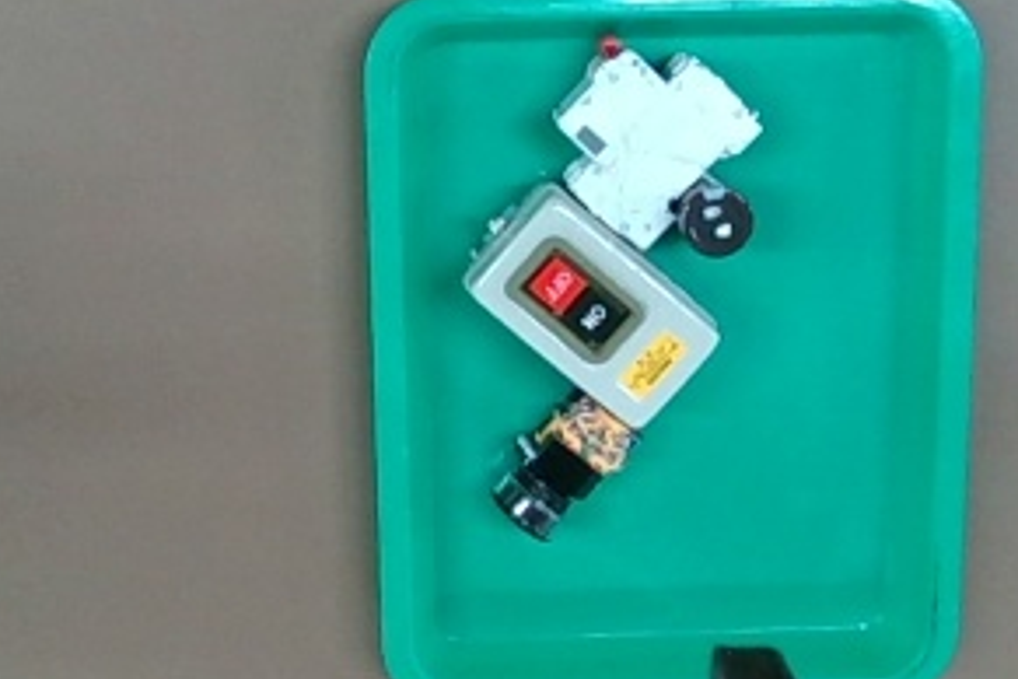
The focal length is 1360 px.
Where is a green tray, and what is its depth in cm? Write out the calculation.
Position in the image: (785, 516)
Endpoints: (375, 353), (970, 345)
Size in the image = √((970 − 375)² + (353 − 345)²) = 595 px
Real size ≈ 26.1 cm
Distance = focal length × real size / size in the image = 1360 × 26.1 / 595 = 59.7 cm
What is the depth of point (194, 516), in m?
0.63
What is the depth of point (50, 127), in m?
0.60
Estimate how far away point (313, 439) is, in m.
0.63
